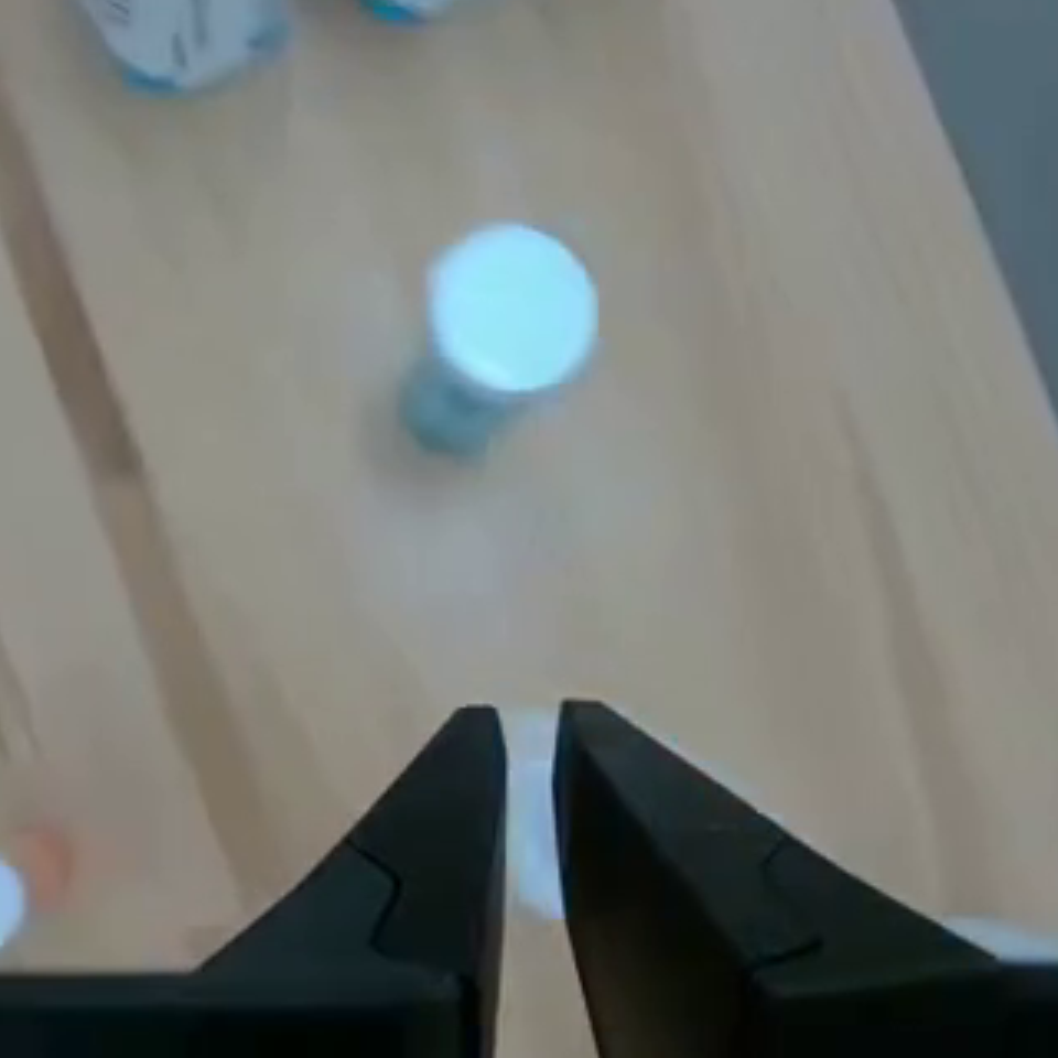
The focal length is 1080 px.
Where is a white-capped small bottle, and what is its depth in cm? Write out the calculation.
Location: (190, 21)
Endpoints: (97, 29), (285, 29)
Apparent size = 285 − 97 = 188 px
True size ≈ 3.7 cm
Depth = focal length × true size / apparent size = 1080 × 3.7 / 188 = 21.3 cm
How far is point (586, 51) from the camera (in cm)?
24.0
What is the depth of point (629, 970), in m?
0.081
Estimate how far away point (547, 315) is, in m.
0.169
